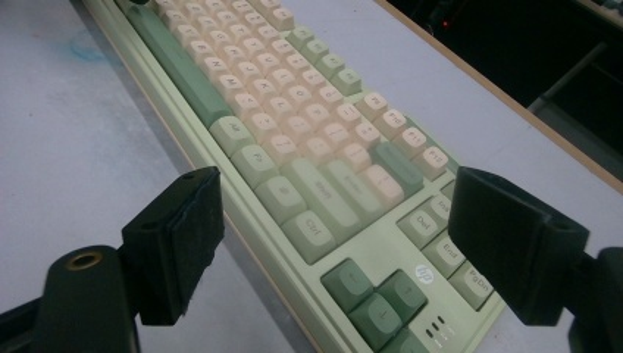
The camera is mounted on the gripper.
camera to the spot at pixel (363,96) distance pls That's 23.7 cm.
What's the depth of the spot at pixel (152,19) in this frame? I'd estimate 21.5 cm.
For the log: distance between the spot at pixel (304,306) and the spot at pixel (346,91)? Roughly 15.3 cm in a straight line.
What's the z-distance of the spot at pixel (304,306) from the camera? 13.8 cm from the camera.
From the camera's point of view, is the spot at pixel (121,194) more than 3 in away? yes
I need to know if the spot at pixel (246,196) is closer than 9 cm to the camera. no
